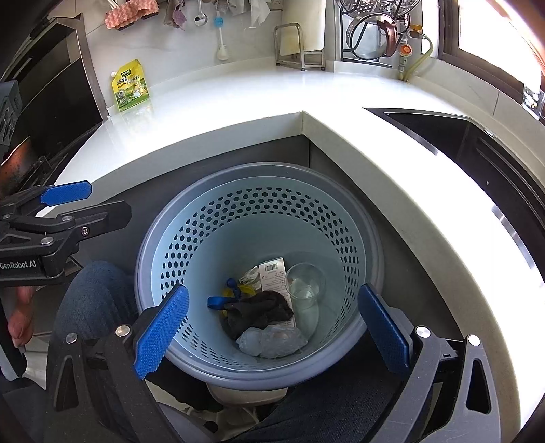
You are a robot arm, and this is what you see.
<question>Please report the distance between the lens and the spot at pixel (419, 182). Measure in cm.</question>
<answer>~14.2 cm</answer>
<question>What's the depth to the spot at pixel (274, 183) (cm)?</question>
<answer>~29.4 cm</answer>
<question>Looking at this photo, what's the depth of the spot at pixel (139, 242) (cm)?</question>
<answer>~30.8 cm</answer>
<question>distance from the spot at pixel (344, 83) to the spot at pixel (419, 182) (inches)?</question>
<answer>~14.5 in</answer>
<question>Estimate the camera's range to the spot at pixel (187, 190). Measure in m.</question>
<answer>~0.263 m</answer>
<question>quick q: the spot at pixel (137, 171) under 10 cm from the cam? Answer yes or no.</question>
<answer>no</answer>
